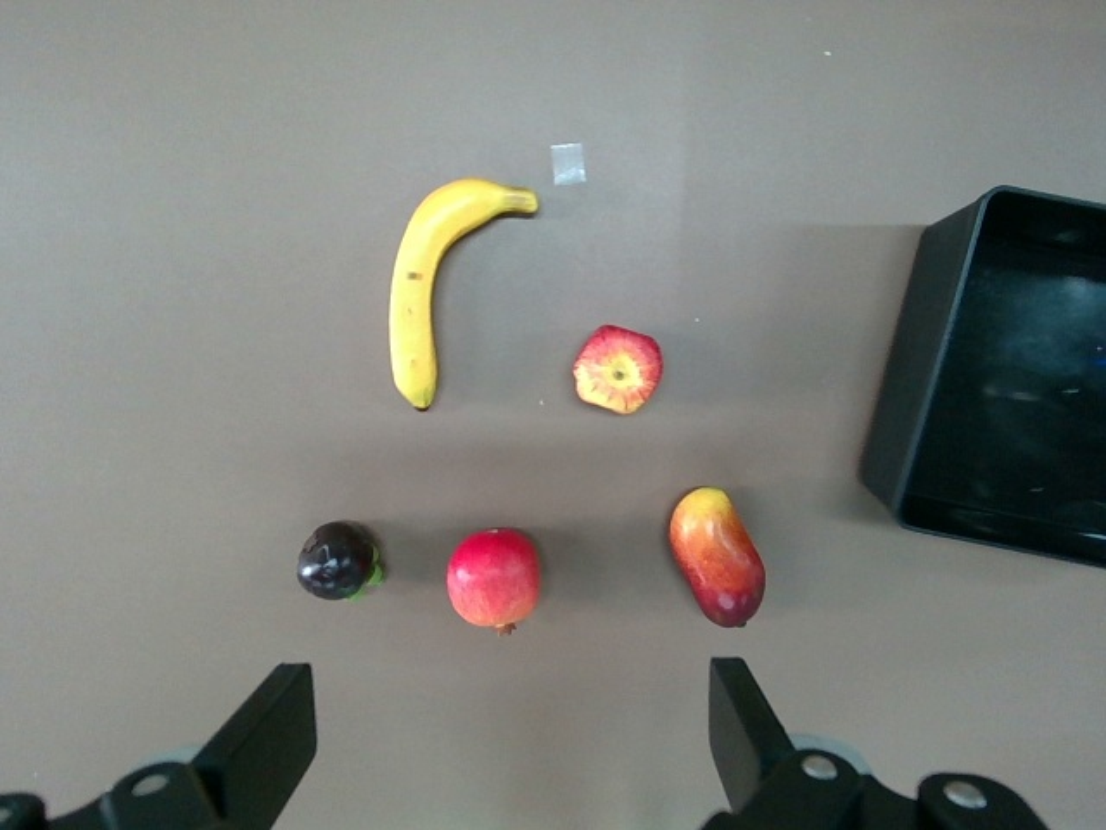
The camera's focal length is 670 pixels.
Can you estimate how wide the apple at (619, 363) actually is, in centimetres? About 6.1 cm
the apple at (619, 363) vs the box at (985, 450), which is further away The box
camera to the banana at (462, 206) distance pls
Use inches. About 19.7 in
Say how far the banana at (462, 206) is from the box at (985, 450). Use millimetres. About 482 mm
